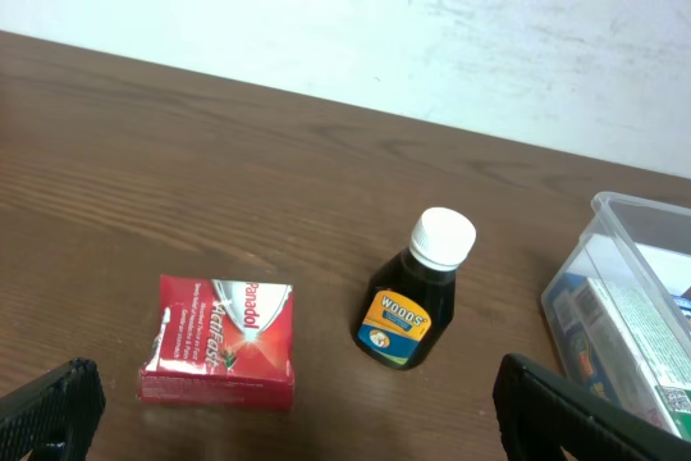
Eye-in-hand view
how far do I still have to push forward to be even with the red box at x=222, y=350 4.3 inches.
Tell me whether the white cap is left or right of the end effector. Right.
Exercise: find the lateral displacement from the fingertips to the container at x=616, y=305. Right by 8.4 inches.
how far is the red box off the gripper centerline, left or right? Left by 1.4 inches.
Is the small dark brown bottle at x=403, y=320 within a radius of 10 inches around the gripper fingertips? Yes.
